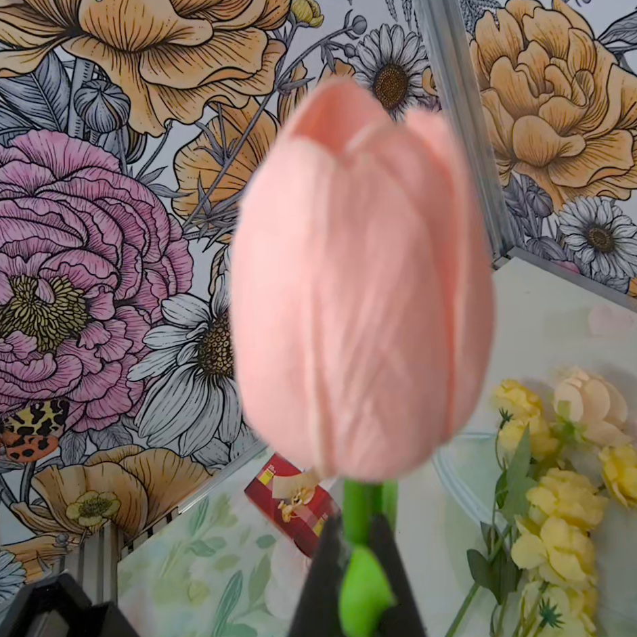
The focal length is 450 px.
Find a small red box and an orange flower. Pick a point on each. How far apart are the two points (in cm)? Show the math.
Small red box: at (300, 514), depth ≈ 47.8 cm
Orange flower: at (562, 99), depth ≈ 50.9 cm
Offset in the image plane ≈ 50.8 cm
Depth offset = 50.9 - 47.8 = 3.1 cm
Straight-line distance = √(offset in the image plane² + depth offset²) = √(50.8² + 3.1²) = 50.9 cm
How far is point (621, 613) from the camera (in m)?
0.35
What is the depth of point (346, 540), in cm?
8.1
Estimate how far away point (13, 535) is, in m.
0.58
